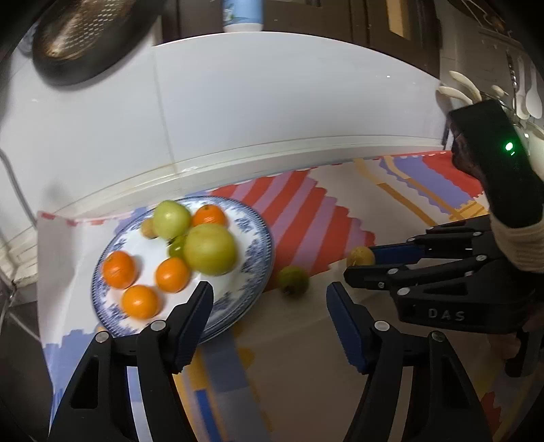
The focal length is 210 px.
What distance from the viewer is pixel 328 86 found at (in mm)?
275

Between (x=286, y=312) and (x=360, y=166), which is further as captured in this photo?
(x=360, y=166)

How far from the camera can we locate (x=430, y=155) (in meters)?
0.425

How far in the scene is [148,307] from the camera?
146 millimetres

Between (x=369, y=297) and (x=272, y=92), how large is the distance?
0.293m

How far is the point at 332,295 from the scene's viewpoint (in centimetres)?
10.3

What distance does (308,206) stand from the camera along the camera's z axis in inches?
10.94

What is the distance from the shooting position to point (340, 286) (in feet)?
0.333

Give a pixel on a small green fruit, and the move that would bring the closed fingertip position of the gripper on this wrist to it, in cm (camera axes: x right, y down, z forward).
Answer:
(293,281), offset (1.9, 0.5, 3.3)

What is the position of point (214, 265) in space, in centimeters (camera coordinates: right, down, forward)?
(-4.7, 2.9, 17.3)

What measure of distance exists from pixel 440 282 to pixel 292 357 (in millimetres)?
113

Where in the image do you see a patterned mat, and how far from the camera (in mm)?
(323, 211), 268 mm

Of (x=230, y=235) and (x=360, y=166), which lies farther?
(x=360, y=166)

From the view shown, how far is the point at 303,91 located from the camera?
271 millimetres

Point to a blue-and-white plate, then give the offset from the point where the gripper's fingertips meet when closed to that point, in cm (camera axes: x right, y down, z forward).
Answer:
(252,235), offset (-1.9, -3.1, 9.4)

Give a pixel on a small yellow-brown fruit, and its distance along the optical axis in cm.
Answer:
(359, 256), 15.9 cm

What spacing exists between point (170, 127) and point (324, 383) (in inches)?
13.19

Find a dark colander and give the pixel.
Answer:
(82,37)

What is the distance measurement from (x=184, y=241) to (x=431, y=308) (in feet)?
0.662

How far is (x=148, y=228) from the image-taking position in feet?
0.749

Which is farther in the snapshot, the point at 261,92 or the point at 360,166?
the point at 360,166

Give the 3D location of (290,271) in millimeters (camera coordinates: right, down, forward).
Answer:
(17, 33, 168)

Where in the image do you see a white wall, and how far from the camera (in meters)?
[272,102], 0.271 meters
